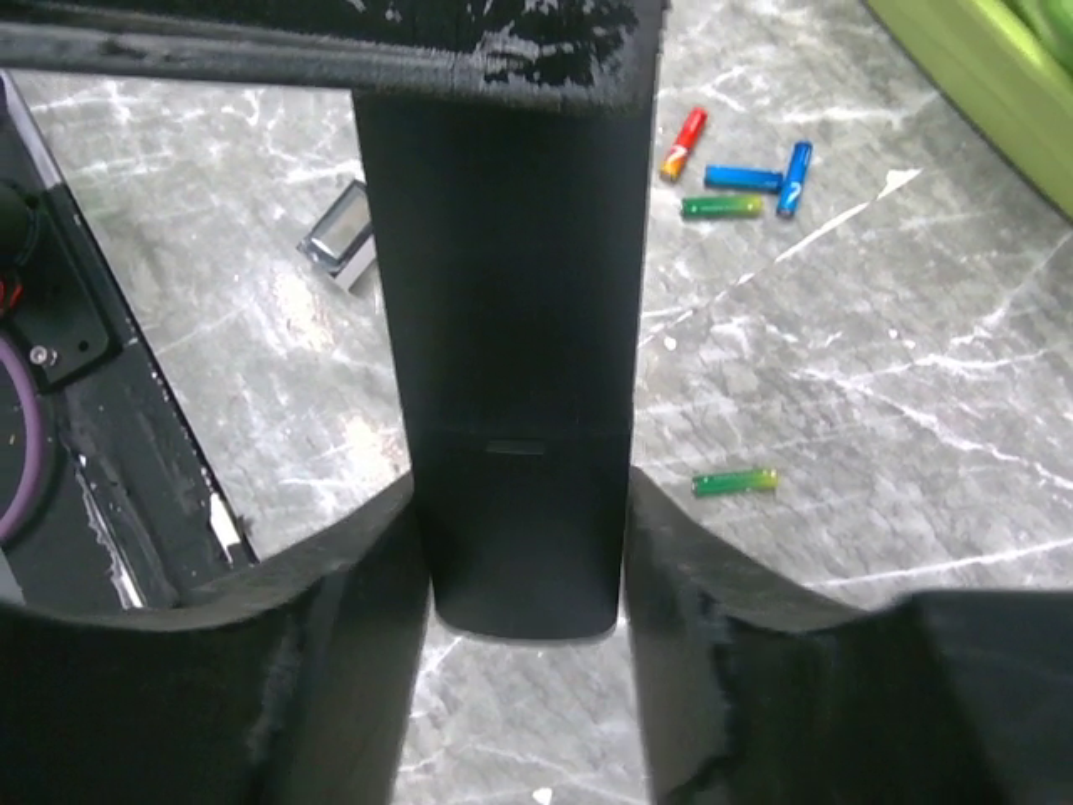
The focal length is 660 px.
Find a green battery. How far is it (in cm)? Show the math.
Pixel: (755, 478)
Edge pixels: (692, 486), (777, 478)
Span in pixels = √((777 - 692)² + (486 - 478)²) = 85 px
Actual span ≈ 4.4 cm
Depth = focal length · actual span / span in pixels = 660 · 4.4 / 85 = 34.2 cm
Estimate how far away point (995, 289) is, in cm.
35.9
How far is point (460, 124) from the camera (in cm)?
8.5
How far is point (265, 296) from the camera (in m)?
0.382
